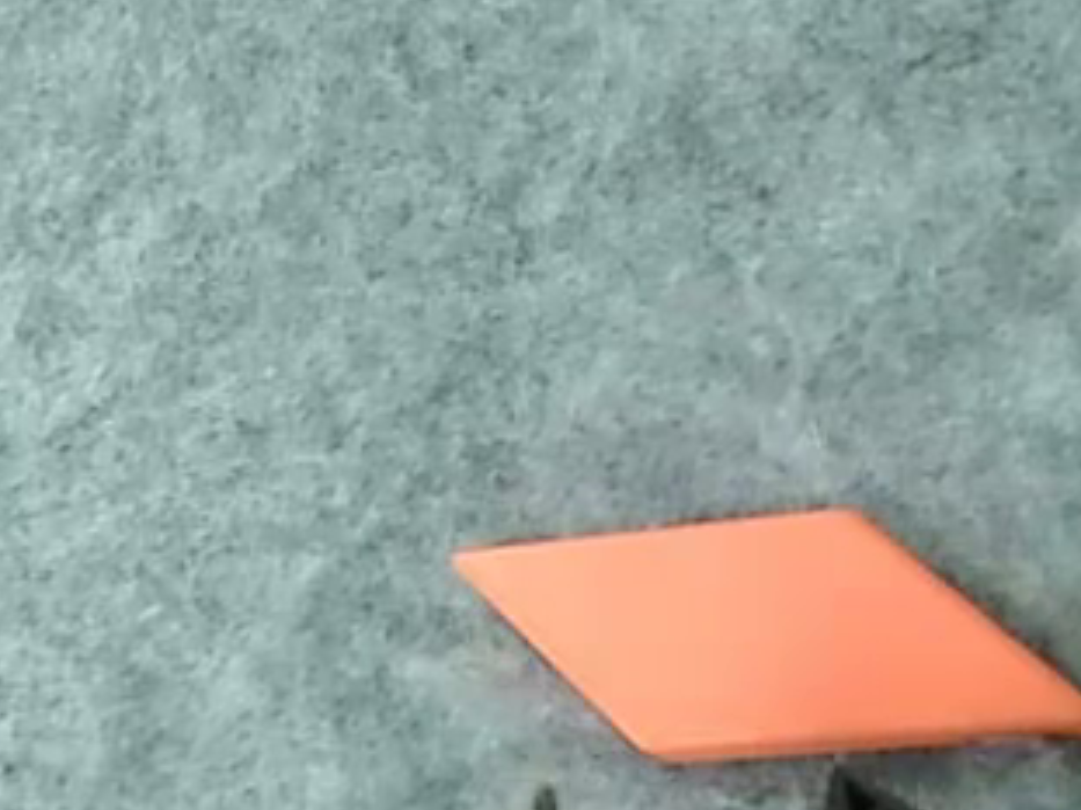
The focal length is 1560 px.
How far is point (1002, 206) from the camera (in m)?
0.170
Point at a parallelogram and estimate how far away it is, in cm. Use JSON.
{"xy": [773, 630], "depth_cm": 15.8}
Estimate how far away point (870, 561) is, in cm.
15.7
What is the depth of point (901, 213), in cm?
17.3
